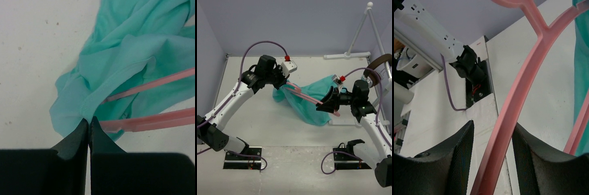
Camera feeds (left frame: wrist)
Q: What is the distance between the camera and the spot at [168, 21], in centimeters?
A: 34.6 cm
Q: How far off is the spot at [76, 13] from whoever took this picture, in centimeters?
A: 38.5 cm
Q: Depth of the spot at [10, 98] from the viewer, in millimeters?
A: 408 mm
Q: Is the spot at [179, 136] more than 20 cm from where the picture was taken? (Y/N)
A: Y
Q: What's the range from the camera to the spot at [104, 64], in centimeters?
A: 35.4 cm
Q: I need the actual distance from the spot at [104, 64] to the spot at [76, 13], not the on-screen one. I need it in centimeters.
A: 14.0 cm
